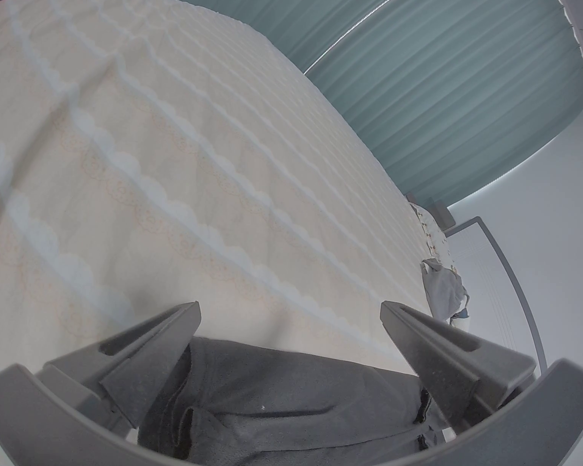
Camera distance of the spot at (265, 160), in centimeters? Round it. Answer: Depth: 24 centimeters.
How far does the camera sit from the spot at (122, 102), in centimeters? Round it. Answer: Close to 12 centimeters.
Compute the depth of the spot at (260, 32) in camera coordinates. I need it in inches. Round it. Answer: Close to 38 inches.
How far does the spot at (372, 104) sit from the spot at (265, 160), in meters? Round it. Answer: Approximately 1.41 meters.
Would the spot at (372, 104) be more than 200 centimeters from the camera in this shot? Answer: No
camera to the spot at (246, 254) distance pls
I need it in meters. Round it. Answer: 0.16 meters, roughly.
